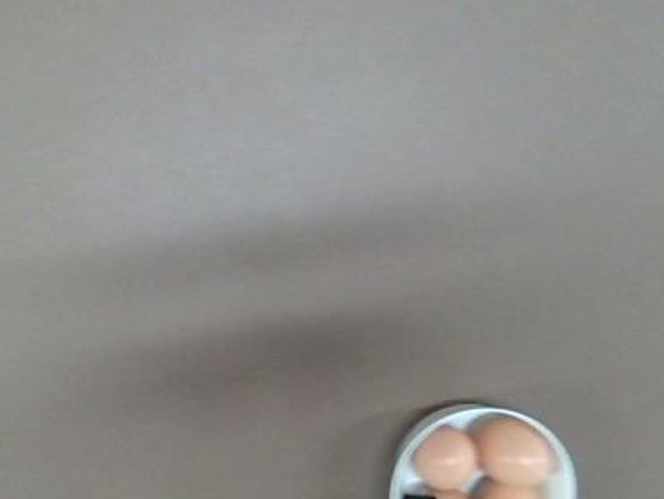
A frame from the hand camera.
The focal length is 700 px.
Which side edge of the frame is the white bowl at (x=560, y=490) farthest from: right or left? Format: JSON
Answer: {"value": "left"}
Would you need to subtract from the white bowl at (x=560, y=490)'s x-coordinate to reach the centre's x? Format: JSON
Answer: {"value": "yes"}
